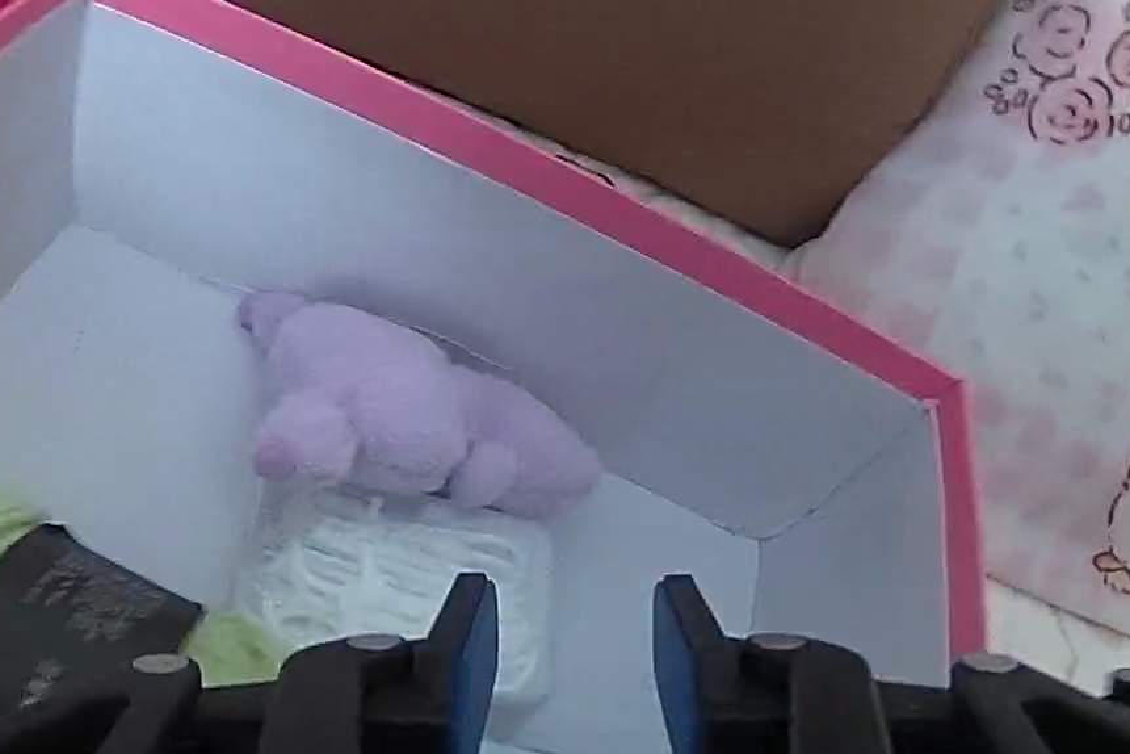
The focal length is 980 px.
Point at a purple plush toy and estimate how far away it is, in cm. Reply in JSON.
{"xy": [370, 409], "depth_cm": 25.1}
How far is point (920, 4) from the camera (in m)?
0.366
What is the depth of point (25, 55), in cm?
22.5
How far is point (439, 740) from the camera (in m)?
0.097
